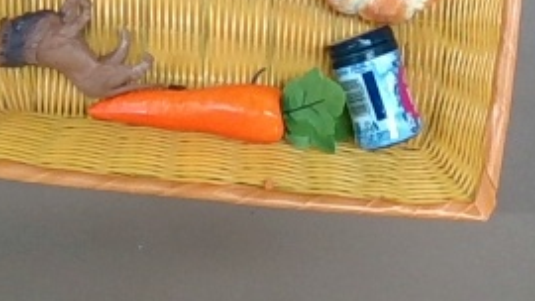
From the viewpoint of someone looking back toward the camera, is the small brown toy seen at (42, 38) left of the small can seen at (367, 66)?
no
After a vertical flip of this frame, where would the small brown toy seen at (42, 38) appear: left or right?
left
